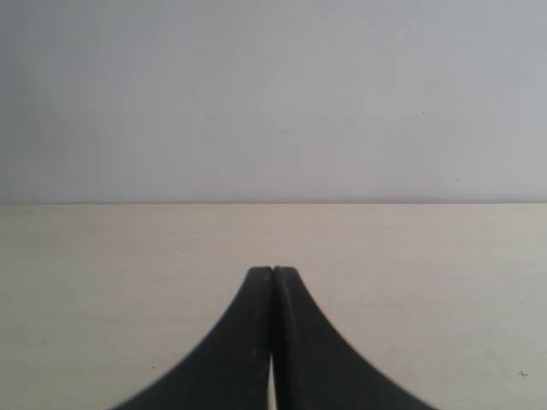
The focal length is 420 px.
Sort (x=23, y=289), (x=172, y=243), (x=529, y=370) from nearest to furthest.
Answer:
(x=529, y=370) → (x=23, y=289) → (x=172, y=243)

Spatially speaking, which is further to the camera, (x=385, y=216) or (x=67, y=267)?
(x=385, y=216)

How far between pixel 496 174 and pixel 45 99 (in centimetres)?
74.5

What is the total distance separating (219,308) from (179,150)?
290 mm

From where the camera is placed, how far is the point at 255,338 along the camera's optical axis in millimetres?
80

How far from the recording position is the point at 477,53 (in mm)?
652

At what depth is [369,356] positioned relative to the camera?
40.4 centimetres

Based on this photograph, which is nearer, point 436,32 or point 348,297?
point 348,297

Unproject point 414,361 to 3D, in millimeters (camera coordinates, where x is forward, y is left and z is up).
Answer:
(402, -135, -166)

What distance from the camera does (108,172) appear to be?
2.161ft

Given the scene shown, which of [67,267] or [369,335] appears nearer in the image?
[369,335]

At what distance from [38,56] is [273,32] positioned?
319mm

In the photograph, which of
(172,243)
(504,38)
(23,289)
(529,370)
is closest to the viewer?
(529,370)

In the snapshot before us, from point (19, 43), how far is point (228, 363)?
2.055 ft

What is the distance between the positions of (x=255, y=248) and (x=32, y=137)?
363mm

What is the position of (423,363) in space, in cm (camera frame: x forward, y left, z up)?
(40.0, -14.3, -16.7)

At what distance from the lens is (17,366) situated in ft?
1.218

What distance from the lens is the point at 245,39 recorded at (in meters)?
0.595

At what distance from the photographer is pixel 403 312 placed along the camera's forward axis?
46.8cm

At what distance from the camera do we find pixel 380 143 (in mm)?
699

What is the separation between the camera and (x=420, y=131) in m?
0.700

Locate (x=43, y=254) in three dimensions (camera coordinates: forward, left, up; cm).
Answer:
(53.3, 28.7, -8.5)

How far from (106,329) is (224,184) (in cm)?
32.3
